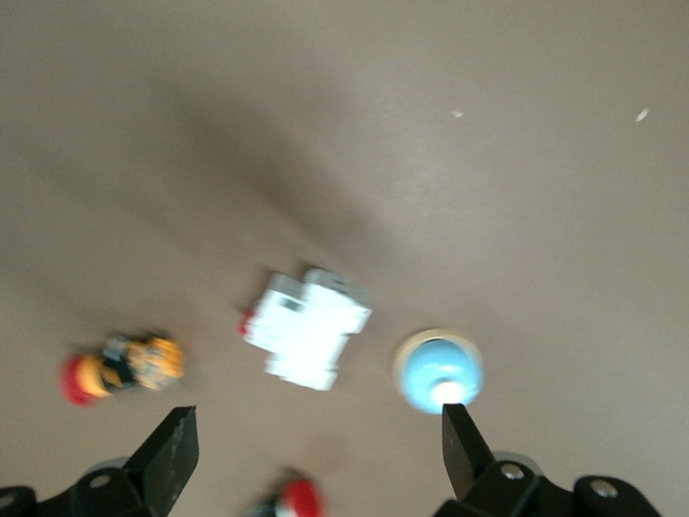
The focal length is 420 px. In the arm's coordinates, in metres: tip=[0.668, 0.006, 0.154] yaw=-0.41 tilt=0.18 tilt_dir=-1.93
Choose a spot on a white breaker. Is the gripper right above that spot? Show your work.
White breaker: at (307, 329)
Going straight down, the gripper lands at: (327, 295)
Error right in the image ≈ -0.014 m
Error up in the image ≈ -0.023 m
Image right, in the arm's axes = (cos(yaw), sin(yaw)) = (cos(-0.41), sin(-0.41)) = (0.917, -0.399)
Image up, in the arm's axes = (-sin(yaw), cos(yaw)) = (0.399, 0.917)
Move = error right × image right + error up × image up = -0.014 × (0.917, -0.399) + (-0.023) × (0.399, 0.917) = (-0.022, -0.016) m
Goal = tip + move = (0.668, 0.006) + (-0.022, -0.016) = (0.646, -0.010) m
Distance to move = √((-0.022)² + (-0.016)²) = 0.027 m
Lined up (within 0.02 m)? 0.027 ≥ 0.02, so no
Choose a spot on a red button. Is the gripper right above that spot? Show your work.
Red button: at (296, 499)
Going straight down, the gripper lands at: (327, 295)
Error right in the image ≈ -0.029 m
Error up in the image ≈ -0.184 m
Image right, in the arm's axes = (cos(yaw), sin(yaw)) = (cos(-0.41), sin(-0.41)) = (0.917, -0.399)
Image up, in the arm's axes = (-sin(yaw), cos(yaw)) = (0.399, 0.917)
Move = error right × image right + error up × image up = -0.029 × (0.917, -0.399) + (-0.184) × (0.399, 0.917) = (-0.100, -0.157) m
Goal = tip + move = (0.668, 0.006) + (-0.100, -0.157) = (0.568, -0.151) m
Distance to move = √((-0.100)² + (-0.157)²) = 0.186 m
Lined up (within 0.02 m)? 0.186 ≥ 0.02, so no
